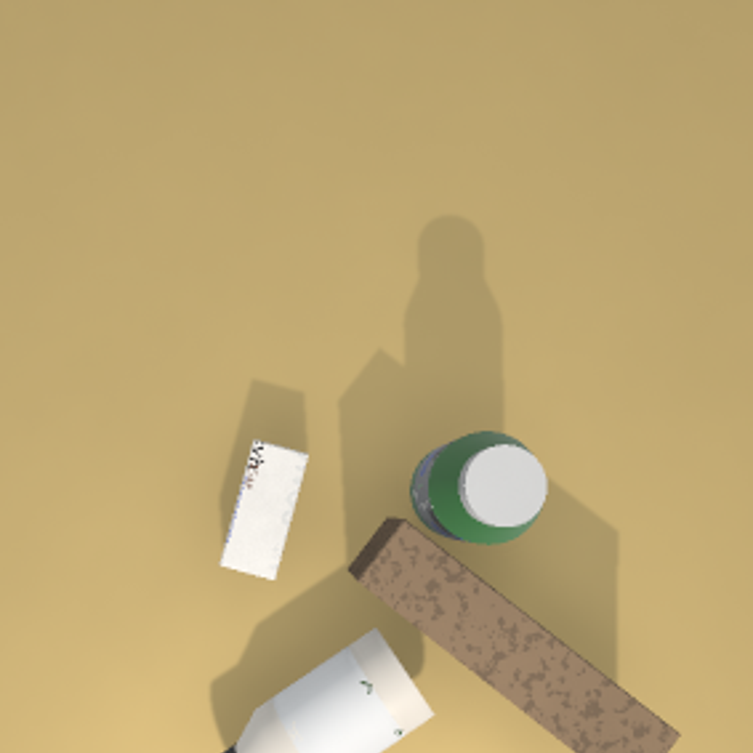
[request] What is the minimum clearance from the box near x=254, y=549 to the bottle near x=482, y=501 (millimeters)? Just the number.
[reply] 50
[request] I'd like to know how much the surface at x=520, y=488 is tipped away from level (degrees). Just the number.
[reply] 0
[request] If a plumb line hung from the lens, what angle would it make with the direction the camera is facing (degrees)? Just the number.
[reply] 10
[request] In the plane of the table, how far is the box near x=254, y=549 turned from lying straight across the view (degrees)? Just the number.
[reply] 75
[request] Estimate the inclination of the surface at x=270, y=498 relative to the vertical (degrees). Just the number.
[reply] 90
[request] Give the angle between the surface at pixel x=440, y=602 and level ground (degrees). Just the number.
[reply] 0
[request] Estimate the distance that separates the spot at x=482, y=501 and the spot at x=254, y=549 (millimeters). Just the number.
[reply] 114
